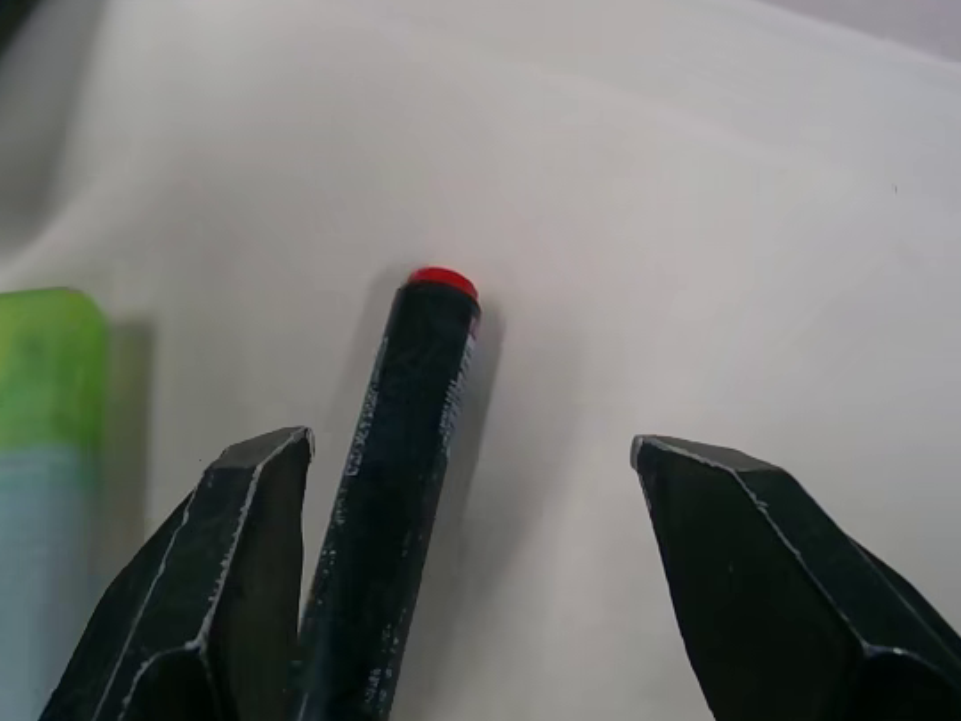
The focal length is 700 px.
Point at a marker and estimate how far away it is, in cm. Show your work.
Position in the image: (395, 481)
Edges: (337, 494), (434, 517)
Apparent size = sqrt((434 - 337)^2 + (517 - 494)^2) = 100 px
True size: about 1.9 cm
Distance = focal length * true size / apparent size = 700 * 1.9 / 100 = 13.3 cm
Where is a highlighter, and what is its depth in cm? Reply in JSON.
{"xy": [11, 481], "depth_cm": 12.9}
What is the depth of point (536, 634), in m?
0.134
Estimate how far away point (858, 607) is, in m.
0.062
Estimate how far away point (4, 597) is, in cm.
12.2
